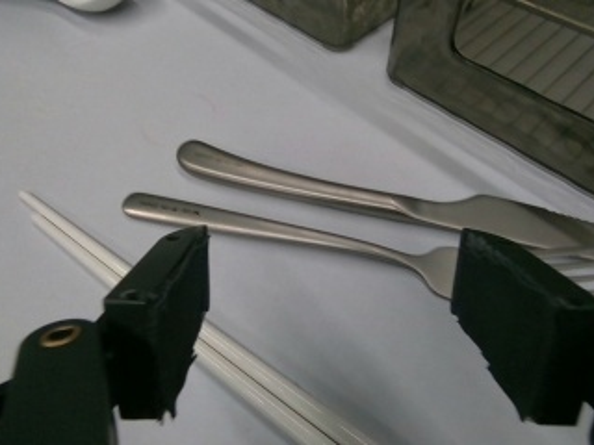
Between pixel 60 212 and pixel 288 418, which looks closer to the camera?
pixel 288 418

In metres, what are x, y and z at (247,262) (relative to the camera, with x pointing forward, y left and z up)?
(0.164, 0.020, -0.016)

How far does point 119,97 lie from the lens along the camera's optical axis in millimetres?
223

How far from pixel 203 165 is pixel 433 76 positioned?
0.386 ft

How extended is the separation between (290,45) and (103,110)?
0.113 meters

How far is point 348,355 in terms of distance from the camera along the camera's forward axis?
142 mm

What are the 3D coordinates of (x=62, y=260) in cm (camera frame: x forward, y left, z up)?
(17.0, 10.0, -1.6)

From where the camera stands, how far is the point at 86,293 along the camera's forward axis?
16.1 cm

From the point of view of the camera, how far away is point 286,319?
150mm

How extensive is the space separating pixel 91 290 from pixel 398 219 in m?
0.129

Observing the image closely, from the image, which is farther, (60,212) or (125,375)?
(60,212)

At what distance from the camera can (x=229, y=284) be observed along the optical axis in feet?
0.523

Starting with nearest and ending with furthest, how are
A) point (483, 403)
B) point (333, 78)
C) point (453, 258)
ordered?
point (483, 403), point (453, 258), point (333, 78)

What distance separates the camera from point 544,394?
0.069 metres

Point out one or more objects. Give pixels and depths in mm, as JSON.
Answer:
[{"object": "steel knife", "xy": [344, 197], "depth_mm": 173}, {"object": "steel fork", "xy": [270, 227], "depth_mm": 170}]

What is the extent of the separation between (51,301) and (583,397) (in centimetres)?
17.4

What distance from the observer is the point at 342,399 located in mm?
134

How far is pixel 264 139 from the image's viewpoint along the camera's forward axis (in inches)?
7.83
